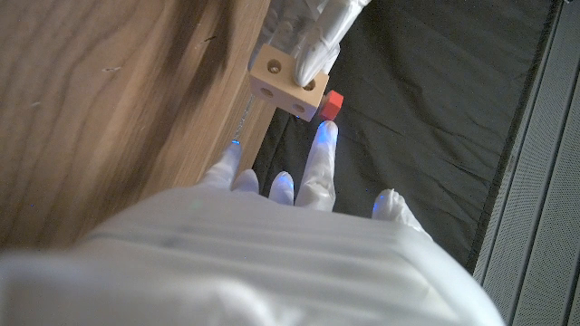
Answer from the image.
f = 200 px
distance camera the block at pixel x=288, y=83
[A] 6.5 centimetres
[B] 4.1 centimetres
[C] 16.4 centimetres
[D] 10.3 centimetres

C

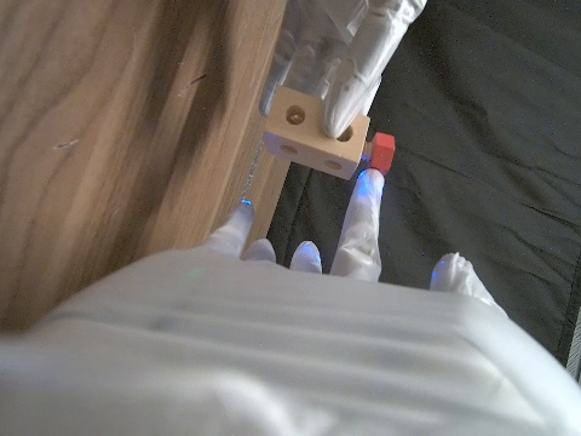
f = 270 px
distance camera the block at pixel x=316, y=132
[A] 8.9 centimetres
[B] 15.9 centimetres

B

